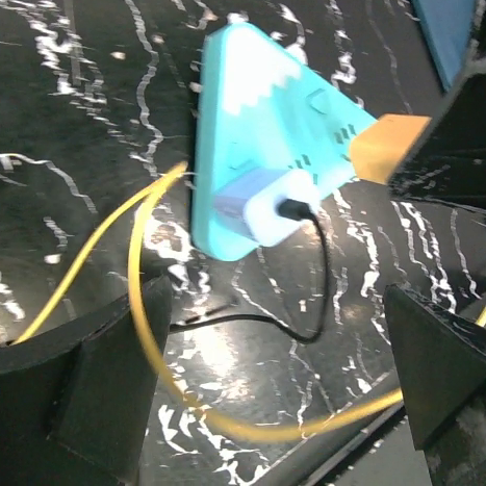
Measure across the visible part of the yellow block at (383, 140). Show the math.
Real span ≈ 4.1 cm
Opposite edges: (358, 177), (401, 116)
Span in pixels = sqrt((401 - 358)^2 + (177 - 116)^2) = 75 px
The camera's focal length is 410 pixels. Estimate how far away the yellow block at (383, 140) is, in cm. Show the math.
Distance from the camera = focal length * real span / span in pixels = 410 * 4.1 / 75 = 22.4 cm
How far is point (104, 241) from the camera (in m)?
0.239
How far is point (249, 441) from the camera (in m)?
0.279
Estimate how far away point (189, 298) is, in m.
0.261
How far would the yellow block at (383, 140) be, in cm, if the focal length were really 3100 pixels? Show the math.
Distance from the camera = focal length * real span / span in pixels = 3100 * 4.1 / 75 = 169.5 cm
